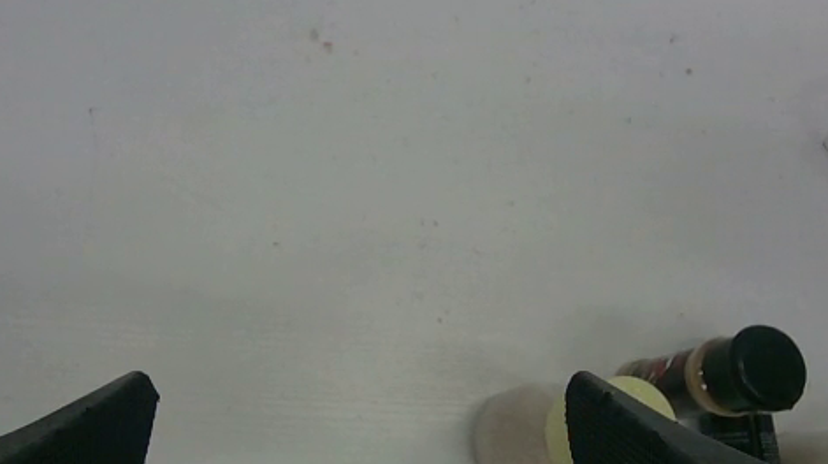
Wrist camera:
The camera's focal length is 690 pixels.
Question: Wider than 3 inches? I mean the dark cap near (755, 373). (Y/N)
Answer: N

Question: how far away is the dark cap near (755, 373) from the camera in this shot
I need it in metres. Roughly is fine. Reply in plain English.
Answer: From the lens, the dark cap near (755, 373) is about 0.31 metres away.

